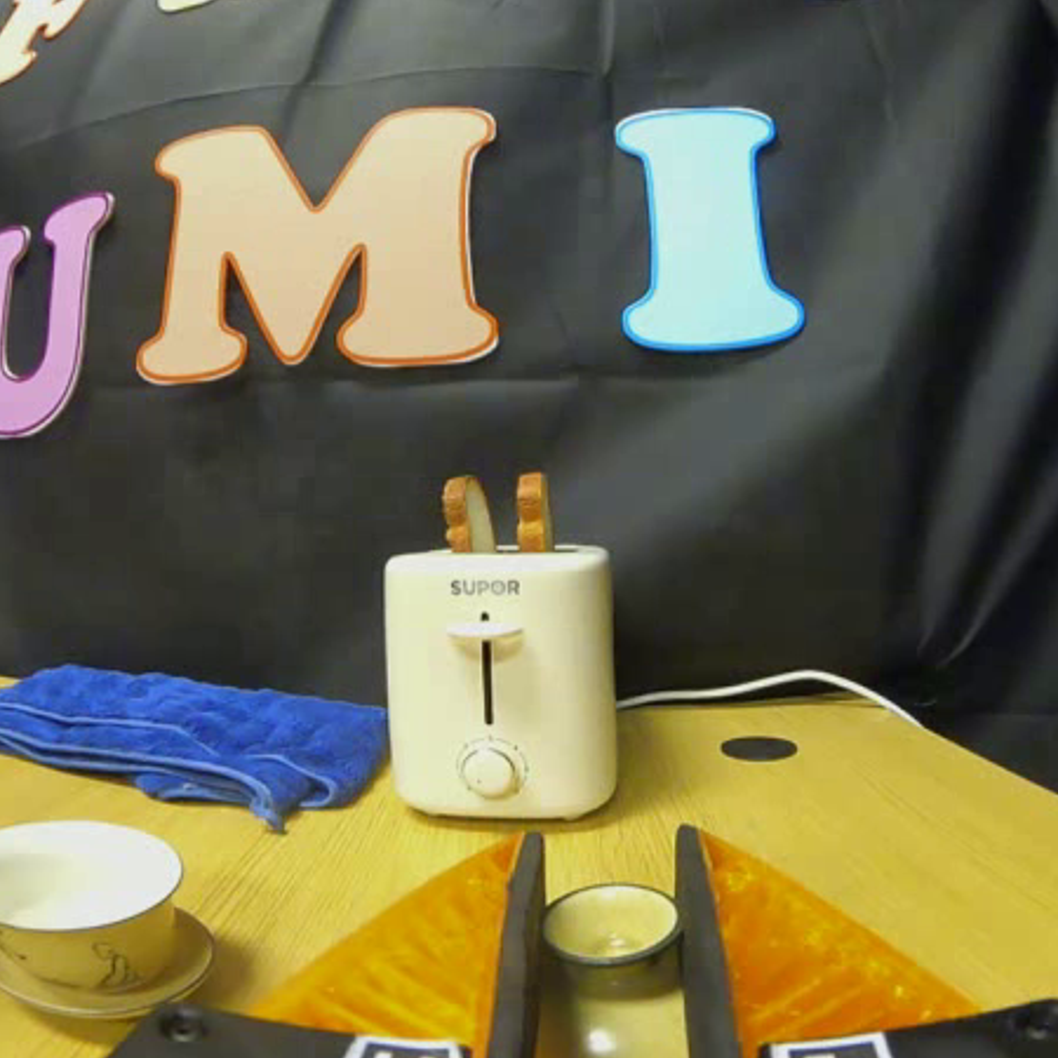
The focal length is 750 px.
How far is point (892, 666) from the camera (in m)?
0.645
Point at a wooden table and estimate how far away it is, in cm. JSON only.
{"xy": [993, 894], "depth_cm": 26.0}
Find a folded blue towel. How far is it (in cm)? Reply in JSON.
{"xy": [175, 739], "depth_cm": 42.4}
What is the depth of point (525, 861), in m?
0.134
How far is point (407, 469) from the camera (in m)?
0.694
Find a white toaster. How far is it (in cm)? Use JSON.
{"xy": [501, 682], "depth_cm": 39.2}
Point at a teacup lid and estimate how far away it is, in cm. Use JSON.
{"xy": [612, 929], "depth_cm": 11.7}
